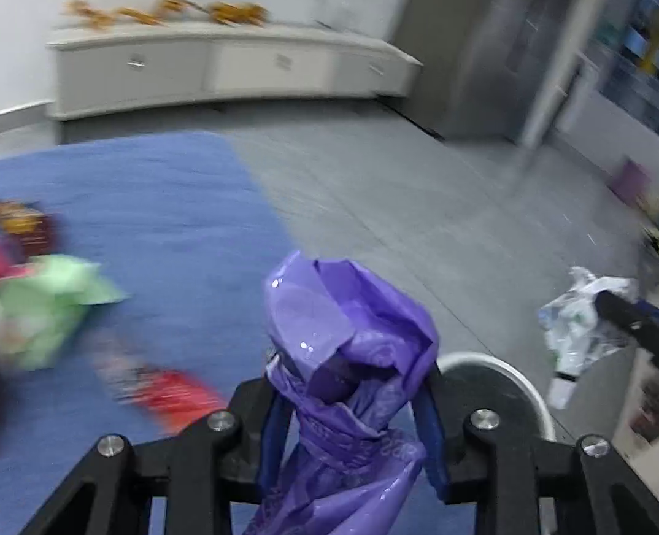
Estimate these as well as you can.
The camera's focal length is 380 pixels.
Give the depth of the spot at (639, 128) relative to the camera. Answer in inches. Around 104.9 in.
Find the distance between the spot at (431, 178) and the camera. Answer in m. Around 1.652 m.
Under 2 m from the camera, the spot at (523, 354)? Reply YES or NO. YES.
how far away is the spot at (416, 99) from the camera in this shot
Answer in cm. Around 202.0 cm.
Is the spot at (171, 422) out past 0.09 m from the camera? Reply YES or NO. YES.
